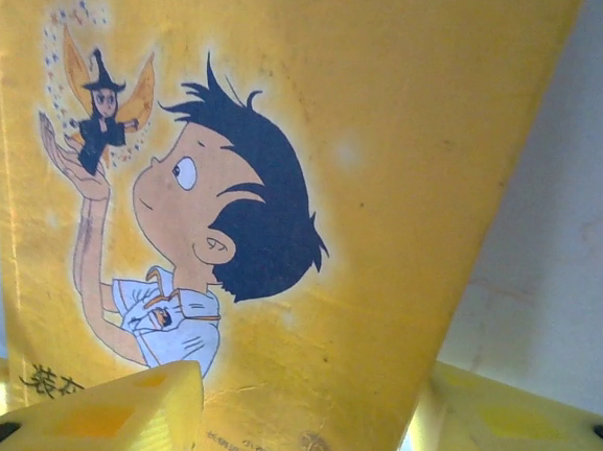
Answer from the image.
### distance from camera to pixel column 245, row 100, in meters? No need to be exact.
0.08 m.

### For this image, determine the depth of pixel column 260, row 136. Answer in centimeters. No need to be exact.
9 cm.

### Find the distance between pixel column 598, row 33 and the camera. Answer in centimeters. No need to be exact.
7 cm.

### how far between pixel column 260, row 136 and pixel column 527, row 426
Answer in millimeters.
72 mm.

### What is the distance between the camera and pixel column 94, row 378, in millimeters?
134 mm.

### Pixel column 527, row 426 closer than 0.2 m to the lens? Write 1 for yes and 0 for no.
1

